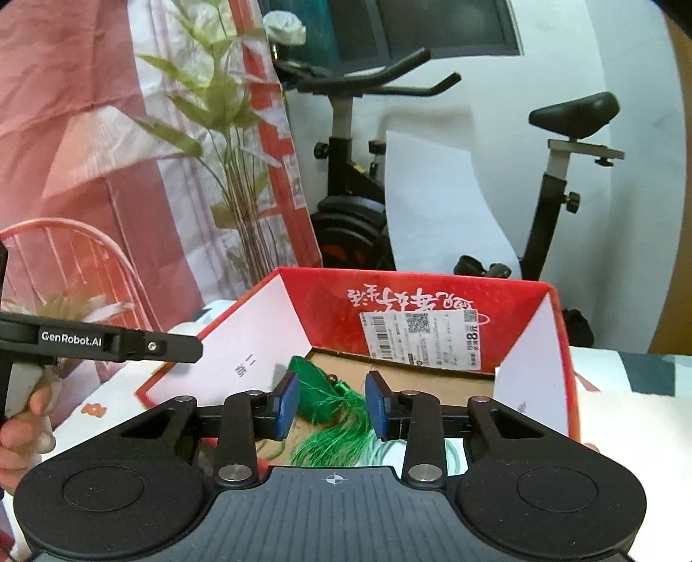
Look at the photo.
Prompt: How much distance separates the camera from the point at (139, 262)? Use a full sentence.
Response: The camera's distance to the point at (139, 262) comes out to 49.8 cm.

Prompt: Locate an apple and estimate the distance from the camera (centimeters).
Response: There isn't an apple in this view.

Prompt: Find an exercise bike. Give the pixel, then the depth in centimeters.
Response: (346, 208), 90.7 cm

